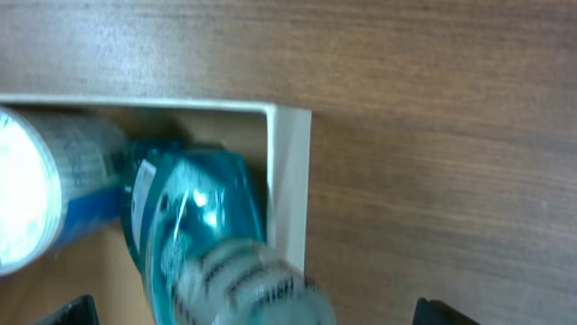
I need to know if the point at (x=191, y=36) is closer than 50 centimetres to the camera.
yep
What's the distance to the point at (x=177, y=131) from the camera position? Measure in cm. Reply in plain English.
The camera's distance to the point at (x=177, y=131) comes out to 23.6 centimetres.
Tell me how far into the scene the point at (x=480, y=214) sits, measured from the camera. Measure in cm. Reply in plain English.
Relative to the camera, the point at (x=480, y=214) sits at a depth of 21.5 centimetres.
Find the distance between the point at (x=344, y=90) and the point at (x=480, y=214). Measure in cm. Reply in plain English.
The vector from the point at (x=344, y=90) to the point at (x=480, y=214) has a length of 9.9 centimetres.
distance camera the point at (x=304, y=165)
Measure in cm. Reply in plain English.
The point at (x=304, y=165) sits 21.1 centimetres from the camera.
